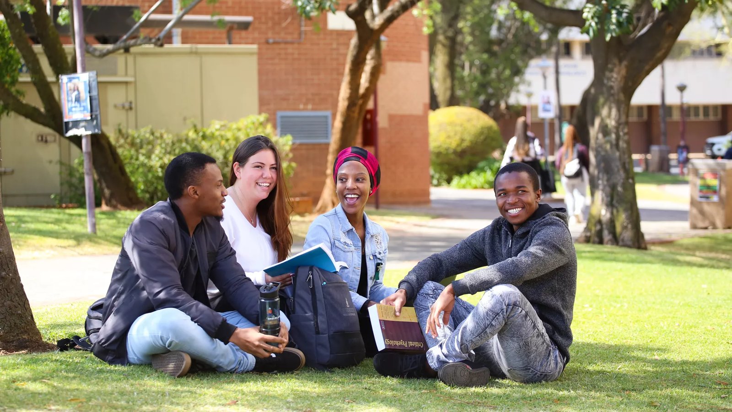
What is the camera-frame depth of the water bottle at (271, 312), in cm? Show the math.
Opposite edges: (270, 282), (270, 335)
Real size across the view ≈ 28.7 cm
Apparent size = 335 - 282 = 53 px
Focal length ≈ 850 px
Depth = focal length * real size / apparent size = 850 * 28.7 / 53 = 460.3 cm
